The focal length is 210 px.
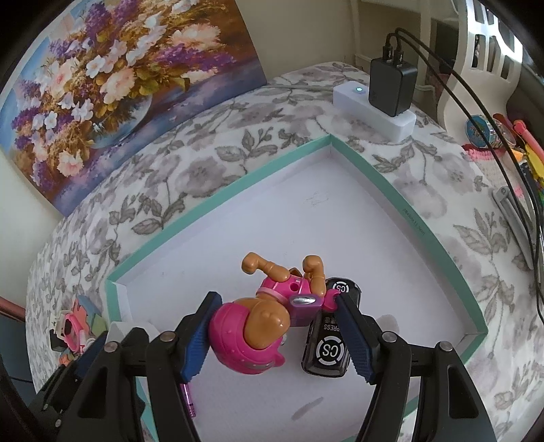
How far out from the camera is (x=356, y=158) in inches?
6.74

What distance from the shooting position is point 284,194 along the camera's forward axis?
0.199 meters

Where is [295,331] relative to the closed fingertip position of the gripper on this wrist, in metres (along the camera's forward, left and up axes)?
(0.020, -0.015, -0.034)

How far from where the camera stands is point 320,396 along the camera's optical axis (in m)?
0.124

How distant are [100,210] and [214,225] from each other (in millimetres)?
281

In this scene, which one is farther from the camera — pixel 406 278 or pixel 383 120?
pixel 383 120

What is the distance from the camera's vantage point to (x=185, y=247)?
0.659 feet

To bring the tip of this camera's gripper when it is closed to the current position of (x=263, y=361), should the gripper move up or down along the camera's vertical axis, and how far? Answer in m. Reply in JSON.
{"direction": "down", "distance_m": 0.018}

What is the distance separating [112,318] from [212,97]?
1.230ft

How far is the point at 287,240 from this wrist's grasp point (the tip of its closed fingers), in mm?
63

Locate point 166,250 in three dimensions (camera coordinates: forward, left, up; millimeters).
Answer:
(198, 115, -12)

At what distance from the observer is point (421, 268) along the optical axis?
0.143 meters

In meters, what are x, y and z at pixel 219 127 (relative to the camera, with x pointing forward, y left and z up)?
(0.279, 0.086, 0.171)

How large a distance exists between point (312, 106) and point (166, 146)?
24.7 cm

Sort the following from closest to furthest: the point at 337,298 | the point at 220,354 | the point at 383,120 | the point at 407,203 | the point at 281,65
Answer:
the point at 220,354, the point at 337,298, the point at 407,203, the point at 383,120, the point at 281,65

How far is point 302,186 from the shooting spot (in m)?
0.198

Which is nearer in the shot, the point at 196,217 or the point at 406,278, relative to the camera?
the point at 406,278

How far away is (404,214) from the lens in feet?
0.490

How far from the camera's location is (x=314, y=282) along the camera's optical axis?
0.110 meters

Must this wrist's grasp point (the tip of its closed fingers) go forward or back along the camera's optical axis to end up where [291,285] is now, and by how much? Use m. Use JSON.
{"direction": "back", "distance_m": 0.019}

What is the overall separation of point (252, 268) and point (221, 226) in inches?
3.88

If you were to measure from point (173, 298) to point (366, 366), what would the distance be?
0.180 m

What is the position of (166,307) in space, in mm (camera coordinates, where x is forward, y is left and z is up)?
(180, 109, -68)

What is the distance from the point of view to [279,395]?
13.1 cm

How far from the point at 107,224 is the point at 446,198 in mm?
468

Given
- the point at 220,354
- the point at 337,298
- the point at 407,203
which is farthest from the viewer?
the point at 407,203

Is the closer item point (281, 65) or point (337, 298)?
point (337, 298)
